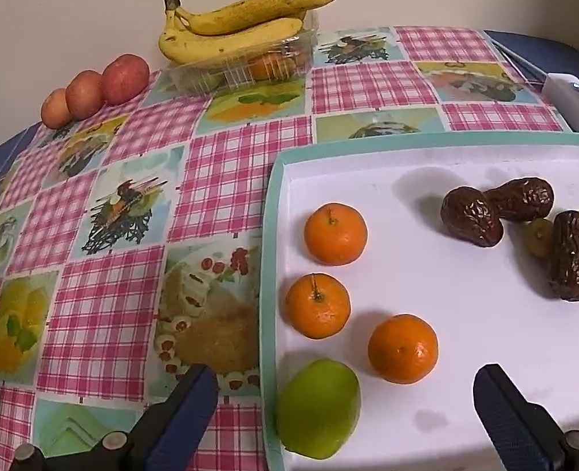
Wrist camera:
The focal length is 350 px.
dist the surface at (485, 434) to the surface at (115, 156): 419 mm
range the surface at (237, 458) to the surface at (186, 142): 282 mm
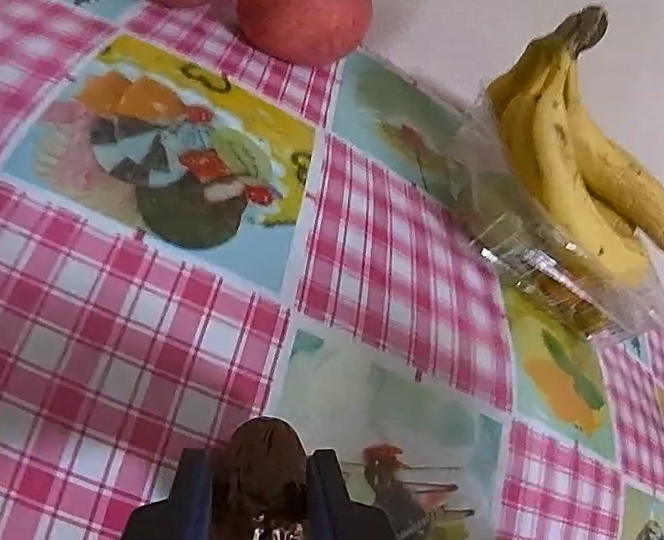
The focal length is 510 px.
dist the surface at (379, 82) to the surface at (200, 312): 237 mm
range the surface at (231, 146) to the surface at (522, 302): 186 mm
